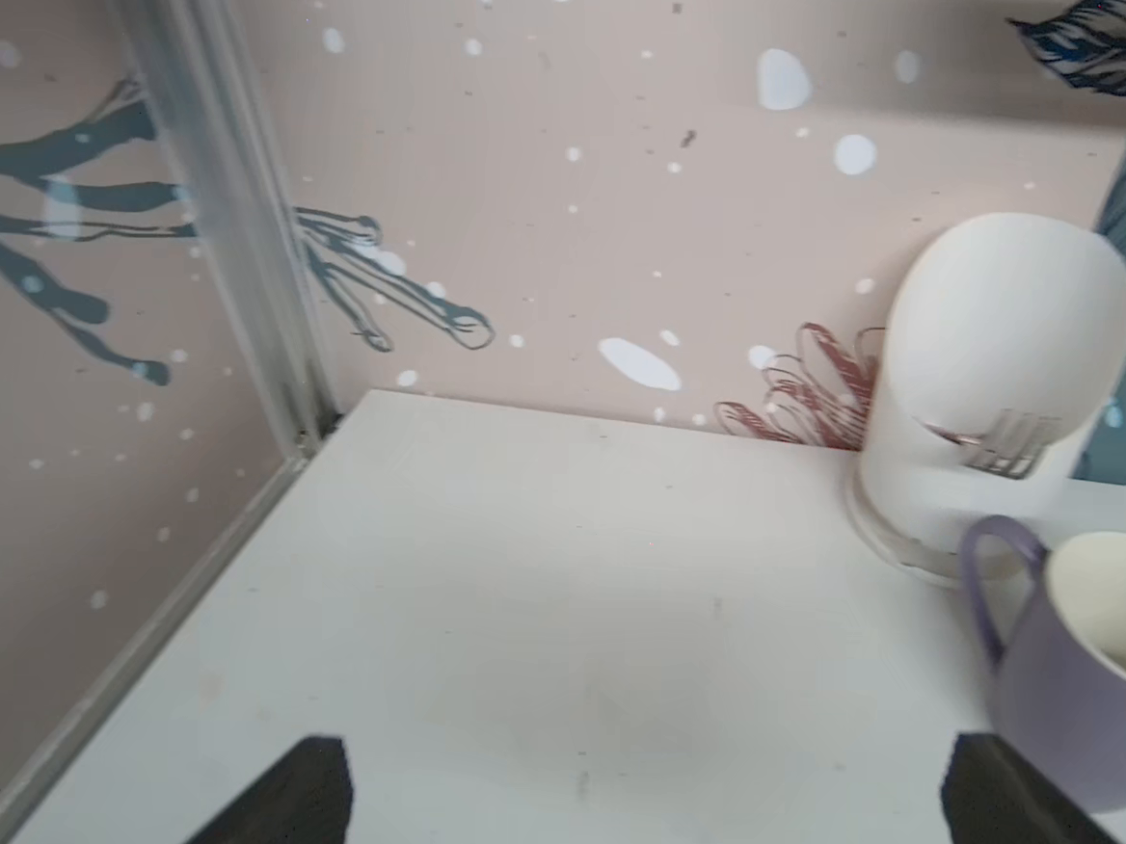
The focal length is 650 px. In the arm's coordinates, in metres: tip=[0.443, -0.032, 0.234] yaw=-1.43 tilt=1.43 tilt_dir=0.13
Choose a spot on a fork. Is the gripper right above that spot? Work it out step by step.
Fork: at (1009, 446)
Where the gripper would land: below the image
Error right in the image ≈ 0.159 m
Error up in the image ≈ 0.169 m
Image right, in the arm's axes = (cos(yaw), sin(yaw)) = (cos(-1.43), sin(-1.43)) = (0.140, -0.990)
Image up, in the arm's axes = (-sin(yaw), cos(yaw)) = (0.990, 0.140)
Move = error right × image right + error up × image up = 0.159 × (0.140, -0.990) + 0.169 × (0.990, 0.140) = (0.190, -0.134) m
Target = tip + move = (0.443, -0.032) + (0.190, -0.134) = (0.633, -0.166) m
Length of the move = √(0.190² + (-0.134)²) = 0.232 m
Lined up (within 0.02 m)? 0.232 ≥ 0.02, so no
